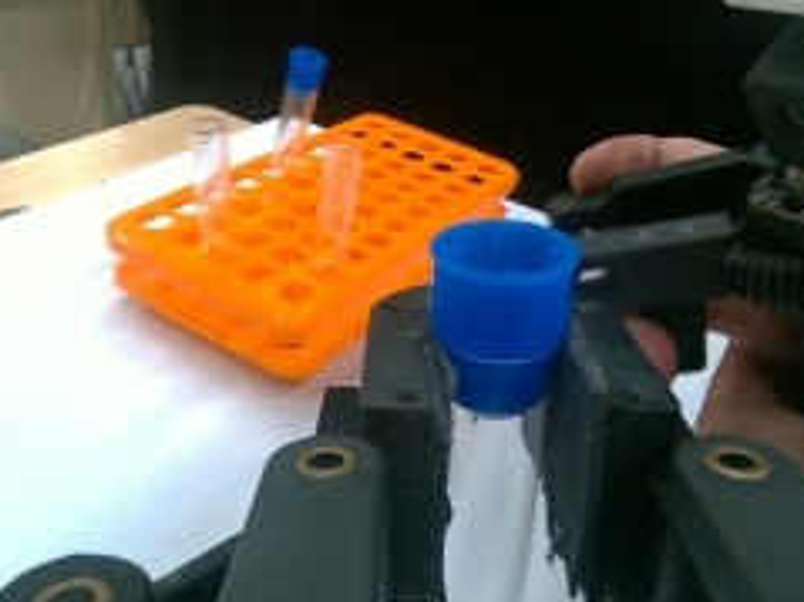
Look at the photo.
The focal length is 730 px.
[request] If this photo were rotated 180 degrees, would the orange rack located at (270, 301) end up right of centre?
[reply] Yes
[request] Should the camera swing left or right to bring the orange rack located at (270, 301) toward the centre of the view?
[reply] Left
